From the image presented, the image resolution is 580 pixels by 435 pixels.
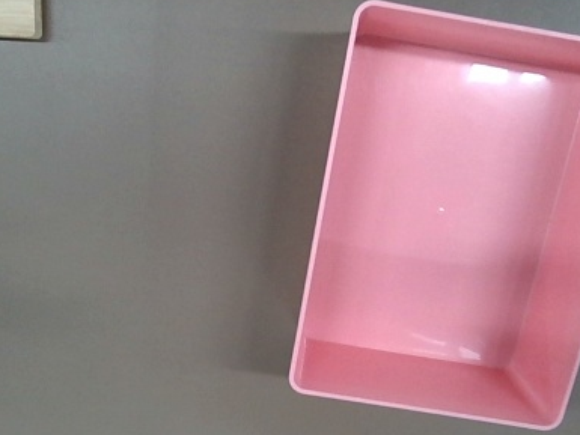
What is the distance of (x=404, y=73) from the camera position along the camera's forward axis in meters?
0.541

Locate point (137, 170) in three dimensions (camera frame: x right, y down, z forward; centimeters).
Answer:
(-14.6, -4.4, 56.1)

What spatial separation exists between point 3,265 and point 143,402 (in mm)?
201

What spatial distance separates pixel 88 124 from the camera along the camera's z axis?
55.3cm

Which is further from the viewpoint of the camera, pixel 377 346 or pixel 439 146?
pixel 377 346

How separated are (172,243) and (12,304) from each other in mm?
180

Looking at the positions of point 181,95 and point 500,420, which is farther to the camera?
point 181,95

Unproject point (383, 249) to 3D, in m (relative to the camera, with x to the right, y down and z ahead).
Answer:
(0.091, 0.032, 0.573)

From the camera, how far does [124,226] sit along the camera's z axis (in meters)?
0.571

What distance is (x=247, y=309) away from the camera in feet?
1.922

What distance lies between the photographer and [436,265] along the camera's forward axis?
575 millimetres

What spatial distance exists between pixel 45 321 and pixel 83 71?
0.831 feet

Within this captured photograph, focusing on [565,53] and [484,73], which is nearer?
[565,53]

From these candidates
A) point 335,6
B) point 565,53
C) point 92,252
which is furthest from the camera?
point 92,252

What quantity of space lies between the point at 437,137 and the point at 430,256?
11.5 centimetres

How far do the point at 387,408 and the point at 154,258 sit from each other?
0.946 feet

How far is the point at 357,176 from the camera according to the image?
0.560 m

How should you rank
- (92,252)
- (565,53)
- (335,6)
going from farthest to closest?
(92,252), (335,6), (565,53)

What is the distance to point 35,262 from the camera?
578mm

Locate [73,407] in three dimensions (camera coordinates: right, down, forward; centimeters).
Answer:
(-23.1, 20.3, 60.7)

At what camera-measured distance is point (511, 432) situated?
60.8cm

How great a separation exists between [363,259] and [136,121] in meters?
0.255

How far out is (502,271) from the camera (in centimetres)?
57.6
